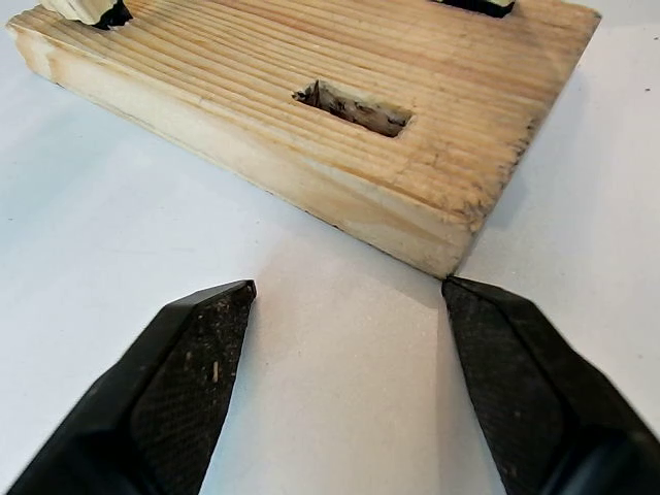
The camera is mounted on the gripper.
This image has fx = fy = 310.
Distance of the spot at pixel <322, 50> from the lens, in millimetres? around 124 mm
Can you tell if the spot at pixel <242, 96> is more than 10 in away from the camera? no
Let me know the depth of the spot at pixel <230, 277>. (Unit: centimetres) around 10.8 cm
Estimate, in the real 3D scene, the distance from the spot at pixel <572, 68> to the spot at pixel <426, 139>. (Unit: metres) around 0.068 m
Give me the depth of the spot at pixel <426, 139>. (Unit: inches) around 3.8 in
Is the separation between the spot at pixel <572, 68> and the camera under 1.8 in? no
